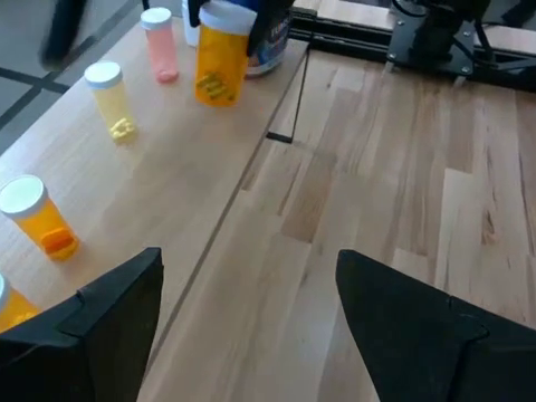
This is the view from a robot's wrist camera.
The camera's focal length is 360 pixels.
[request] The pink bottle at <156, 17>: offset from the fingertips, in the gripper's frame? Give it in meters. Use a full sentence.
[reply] In the end effector's own frame, reaching the pink bottle at <156, 17> takes a move of 0.069m left, 0.101m up and 0.250m forward.
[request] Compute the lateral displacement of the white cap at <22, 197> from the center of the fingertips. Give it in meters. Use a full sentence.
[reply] The off-center distance of the white cap at <22, 197> from the gripper centerline is 0.124m left.
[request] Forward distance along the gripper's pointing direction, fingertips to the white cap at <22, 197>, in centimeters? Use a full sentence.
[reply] Counting only the direction the gripper points, the white cap at <22, 197> is ahead of the jaw tips by 9.5cm.
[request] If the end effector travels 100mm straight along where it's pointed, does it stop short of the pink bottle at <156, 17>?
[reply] Yes.
